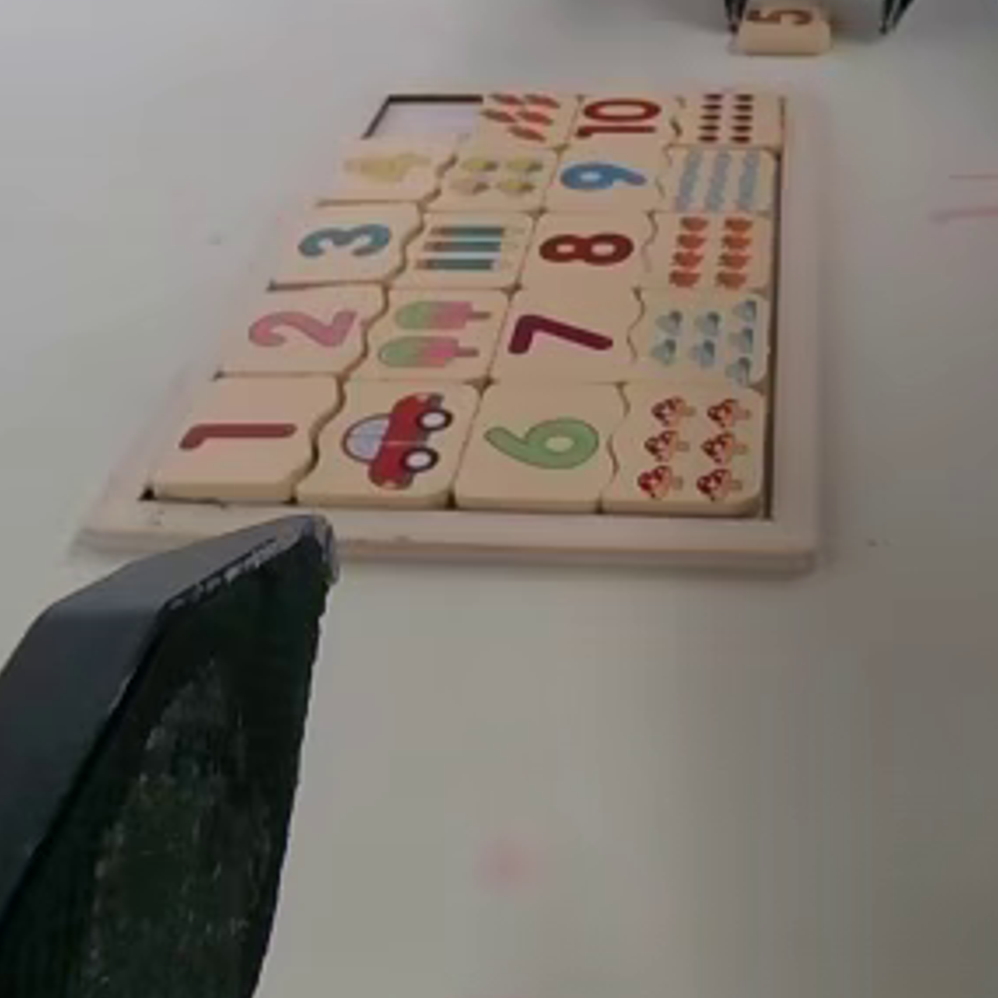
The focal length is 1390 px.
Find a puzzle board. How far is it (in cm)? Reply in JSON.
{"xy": [523, 341], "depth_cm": 28.9}
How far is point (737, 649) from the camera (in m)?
0.221
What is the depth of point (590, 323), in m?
0.293
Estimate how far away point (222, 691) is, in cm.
7.8
